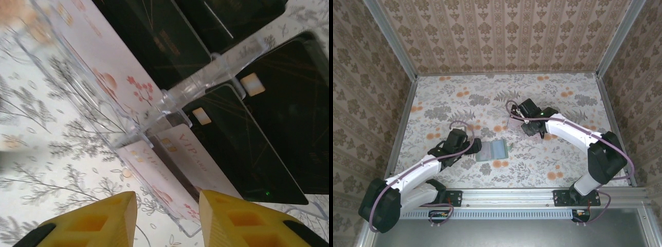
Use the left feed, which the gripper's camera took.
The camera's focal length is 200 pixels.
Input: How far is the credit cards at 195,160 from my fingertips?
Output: 4.3 cm.
